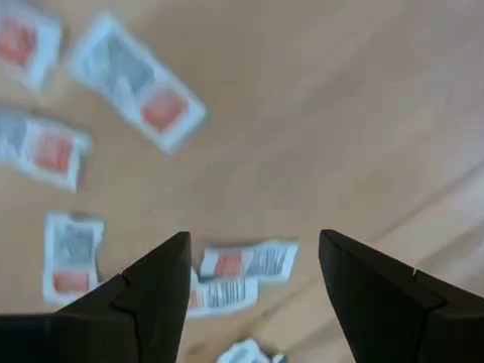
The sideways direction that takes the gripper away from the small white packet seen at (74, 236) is right.
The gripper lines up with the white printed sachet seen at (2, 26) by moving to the left.
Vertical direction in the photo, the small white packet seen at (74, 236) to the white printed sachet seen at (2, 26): up.
